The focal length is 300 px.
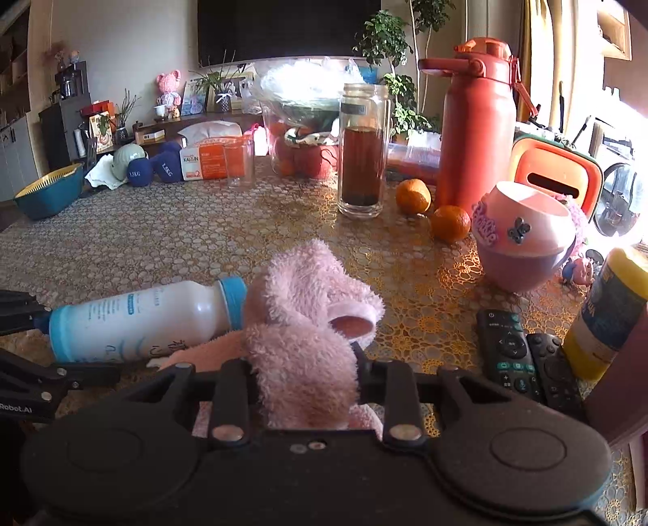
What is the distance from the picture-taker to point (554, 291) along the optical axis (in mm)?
271

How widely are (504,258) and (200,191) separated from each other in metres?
0.47

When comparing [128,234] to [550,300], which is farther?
[128,234]

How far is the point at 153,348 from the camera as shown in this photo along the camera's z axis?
0.598ft

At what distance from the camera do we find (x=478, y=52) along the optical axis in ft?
0.83

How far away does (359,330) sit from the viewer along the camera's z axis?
0.12m

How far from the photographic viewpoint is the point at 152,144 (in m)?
1.68

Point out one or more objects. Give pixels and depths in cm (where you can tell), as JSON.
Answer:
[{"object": "yellow-lidded bottle", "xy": [608, 316]}, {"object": "towel", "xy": [308, 308], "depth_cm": 10.8}]

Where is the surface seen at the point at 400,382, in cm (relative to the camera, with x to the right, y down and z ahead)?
(2.3, 3.0, 8.0)

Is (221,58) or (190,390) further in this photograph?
(221,58)

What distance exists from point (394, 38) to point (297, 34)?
598 mm

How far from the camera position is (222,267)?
306 mm

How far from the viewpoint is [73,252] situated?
33.9 centimetres

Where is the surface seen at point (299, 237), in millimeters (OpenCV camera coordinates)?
(-21, -45, 352)

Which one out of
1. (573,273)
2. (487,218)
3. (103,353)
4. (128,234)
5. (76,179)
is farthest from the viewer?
(76,179)

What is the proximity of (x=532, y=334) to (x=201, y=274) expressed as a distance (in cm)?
32.0

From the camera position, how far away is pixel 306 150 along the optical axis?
1.593 ft

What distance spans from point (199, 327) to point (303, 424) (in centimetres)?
13.5
